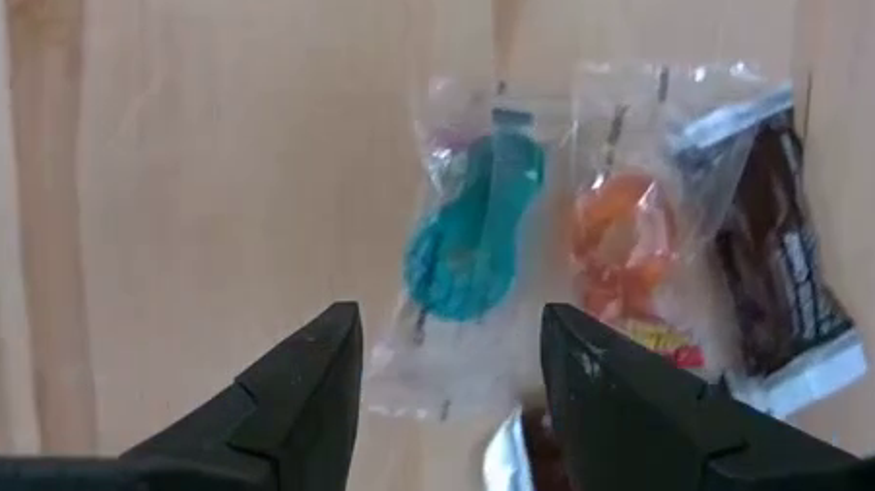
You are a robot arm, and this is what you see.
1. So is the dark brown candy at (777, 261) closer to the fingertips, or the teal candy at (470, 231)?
The teal candy.
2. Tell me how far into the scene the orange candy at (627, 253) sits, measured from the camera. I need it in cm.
14.7 cm.
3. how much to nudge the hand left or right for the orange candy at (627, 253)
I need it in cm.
Right: 4.3 cm.
